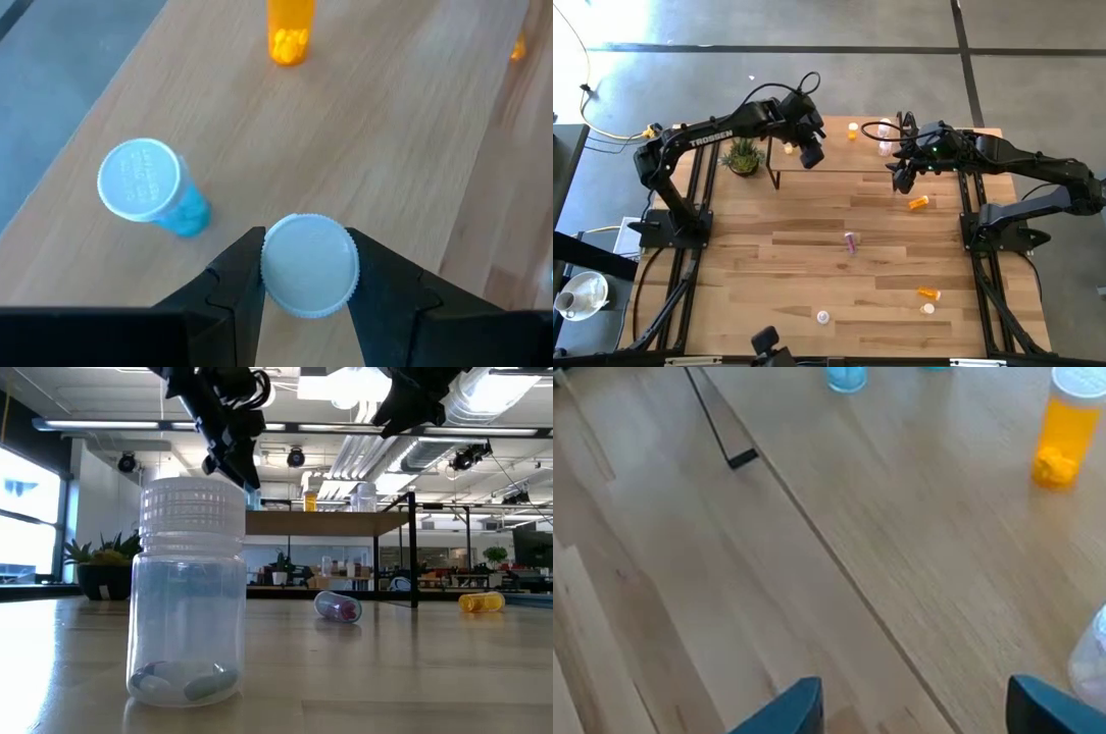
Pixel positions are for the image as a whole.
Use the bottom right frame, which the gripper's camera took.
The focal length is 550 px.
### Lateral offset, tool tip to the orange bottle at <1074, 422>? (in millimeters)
Right by 75 millimeters.

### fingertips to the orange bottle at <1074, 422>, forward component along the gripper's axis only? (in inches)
5.9 inches.

